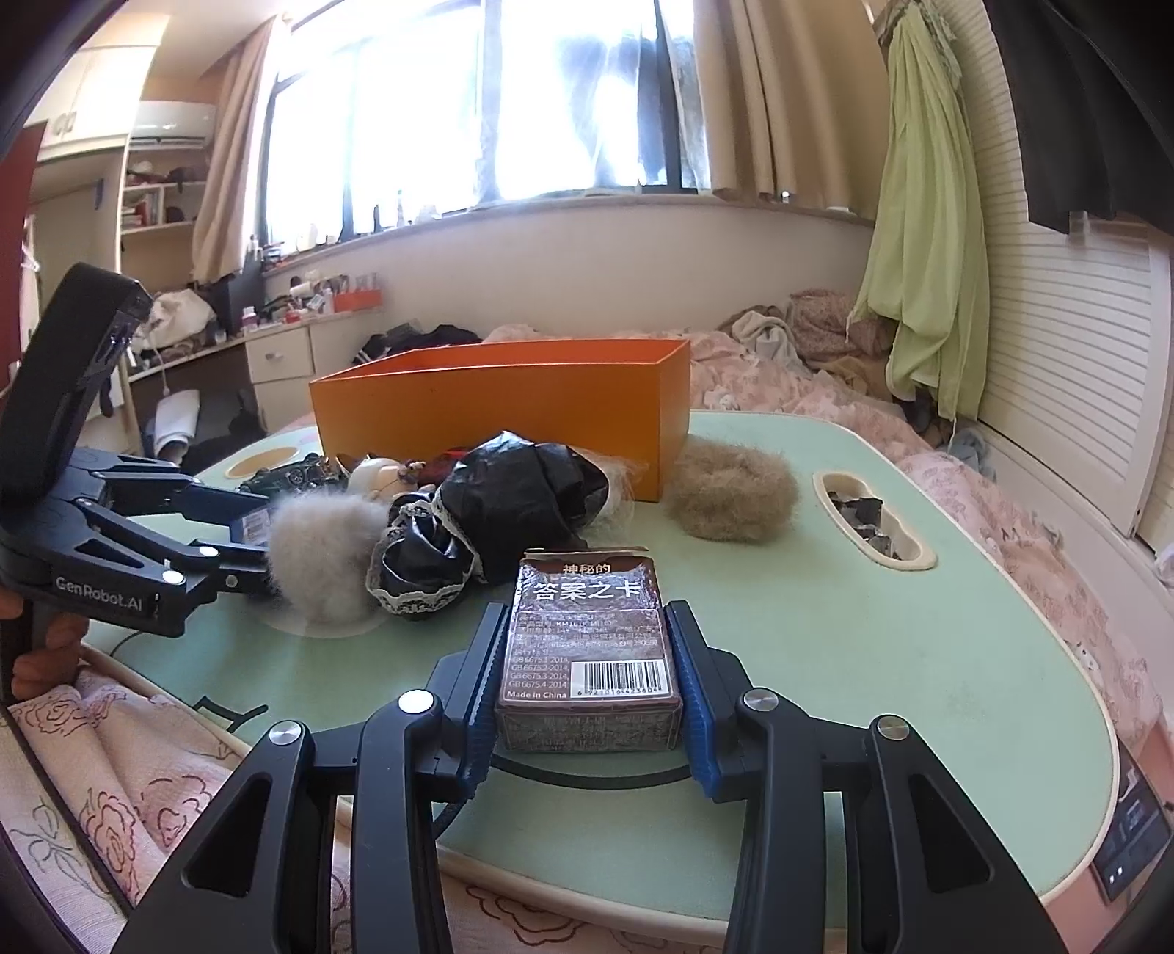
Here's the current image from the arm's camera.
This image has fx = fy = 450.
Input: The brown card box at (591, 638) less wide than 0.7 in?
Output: nope
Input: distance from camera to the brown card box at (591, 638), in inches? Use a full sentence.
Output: From the viewpoint of this photo, the brown card box at (591, 638) is 4.1 in away.
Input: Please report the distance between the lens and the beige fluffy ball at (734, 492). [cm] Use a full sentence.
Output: The beige fluffy ball at (734, 492) appears at a camera distance of 17.1 cm.
